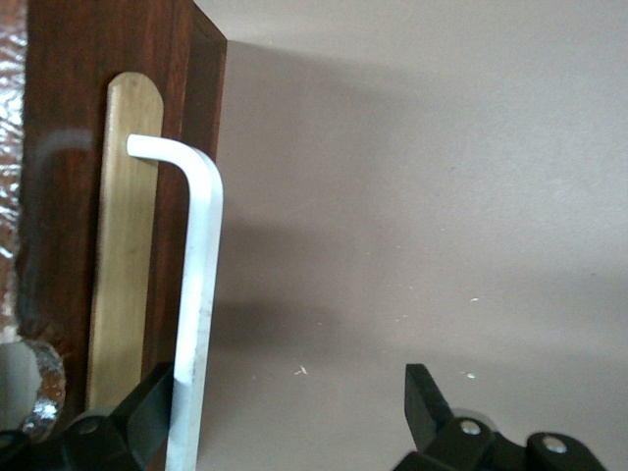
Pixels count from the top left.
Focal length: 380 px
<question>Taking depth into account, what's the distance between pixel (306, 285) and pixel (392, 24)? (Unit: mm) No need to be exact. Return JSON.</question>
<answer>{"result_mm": 193}</answer>
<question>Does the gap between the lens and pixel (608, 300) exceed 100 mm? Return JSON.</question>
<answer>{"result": true}</answer>
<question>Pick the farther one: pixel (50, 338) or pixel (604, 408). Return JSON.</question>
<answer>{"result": "pixel (604, 408)"}</answer>
